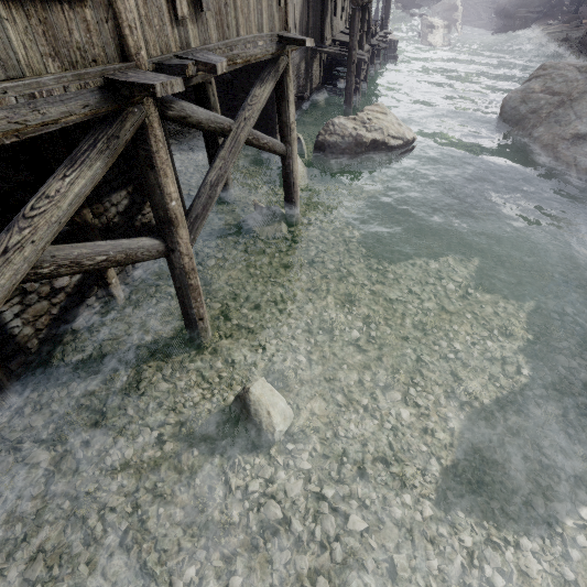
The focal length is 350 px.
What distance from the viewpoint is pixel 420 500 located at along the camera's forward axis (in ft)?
17.0

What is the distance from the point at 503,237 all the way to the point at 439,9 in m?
52.6

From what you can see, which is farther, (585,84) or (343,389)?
(585,84)

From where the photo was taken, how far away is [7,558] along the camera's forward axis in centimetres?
461

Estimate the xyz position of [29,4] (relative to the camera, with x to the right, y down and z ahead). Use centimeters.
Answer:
(-221, -242, 295)

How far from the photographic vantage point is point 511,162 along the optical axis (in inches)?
545

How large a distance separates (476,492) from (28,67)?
24.1ft

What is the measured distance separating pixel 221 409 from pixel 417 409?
3392 millimetres

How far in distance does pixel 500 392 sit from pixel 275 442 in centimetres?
420

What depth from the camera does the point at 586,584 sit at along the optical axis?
14.7 ft

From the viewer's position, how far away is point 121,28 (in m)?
3.72

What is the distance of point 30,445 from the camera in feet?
18.2

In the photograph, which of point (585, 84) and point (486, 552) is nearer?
point (486, 552)

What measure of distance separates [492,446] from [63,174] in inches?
276

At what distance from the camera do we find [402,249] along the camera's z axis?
9613 millimetres

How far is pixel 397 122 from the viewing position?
41.9 feet

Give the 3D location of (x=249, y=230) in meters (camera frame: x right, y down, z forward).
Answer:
(-1.20, -1.76, 9.77)

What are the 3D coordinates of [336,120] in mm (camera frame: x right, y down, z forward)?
(1546, -6174, 12198)

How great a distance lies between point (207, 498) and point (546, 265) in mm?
9671

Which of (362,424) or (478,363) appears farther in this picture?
(478,363)

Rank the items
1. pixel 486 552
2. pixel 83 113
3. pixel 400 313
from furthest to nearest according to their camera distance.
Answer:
pixel 400 313, pixel 486 552, pixel 83 113

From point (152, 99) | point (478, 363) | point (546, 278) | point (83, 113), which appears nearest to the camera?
point (83, 113)

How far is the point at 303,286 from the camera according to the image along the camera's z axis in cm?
837
